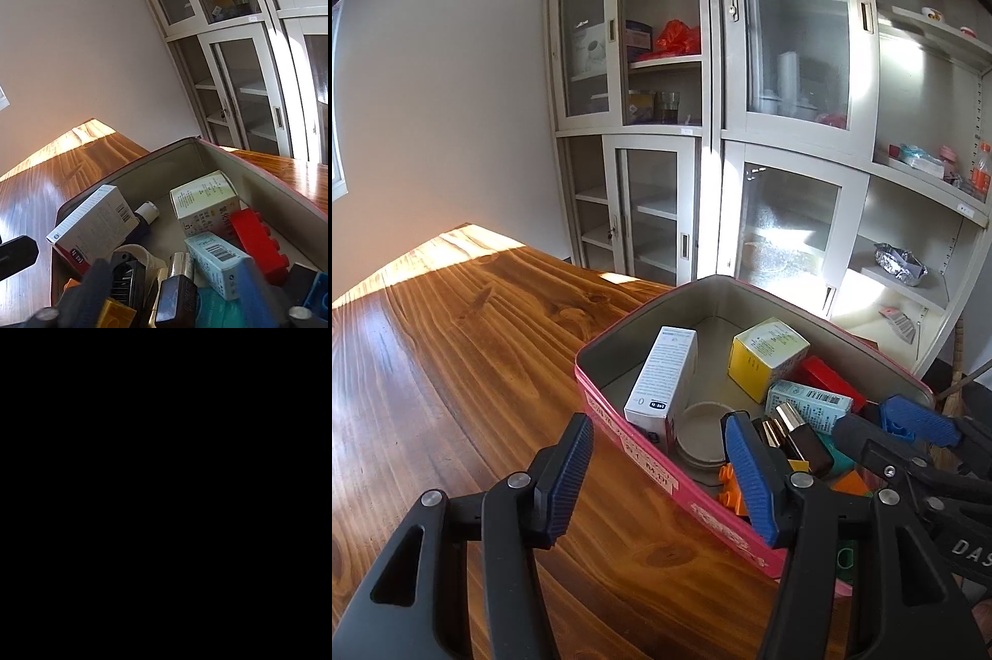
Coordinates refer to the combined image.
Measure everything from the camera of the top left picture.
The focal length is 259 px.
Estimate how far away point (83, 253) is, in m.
0.21
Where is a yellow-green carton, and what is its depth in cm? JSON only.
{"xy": [204, 200], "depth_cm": 20.6}
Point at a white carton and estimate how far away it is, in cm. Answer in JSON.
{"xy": [94, 229], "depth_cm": 21.3}
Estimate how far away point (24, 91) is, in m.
1.15
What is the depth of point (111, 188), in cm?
22.5
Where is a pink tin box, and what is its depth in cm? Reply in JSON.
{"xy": [324, 221], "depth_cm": 14.0}
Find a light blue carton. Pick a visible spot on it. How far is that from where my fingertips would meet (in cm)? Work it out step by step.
Where the fingertips would meet: pixel (174, 268), depth ≈ 12.9 cm
Light blue carton: pixel (218, 265), depth ≈ 15.5 cm
Forward = object depth − fingertip depth = 15.5 − 12.9 = 2.6 cm
Right of the fingertips ≈ 2.7 cm
Down from the fingertips ≈ 0.6 cm
Total distance = √(forward² + right² + down²) = √(2.6² + 2.7² + 0.6²) = 3.8 cm
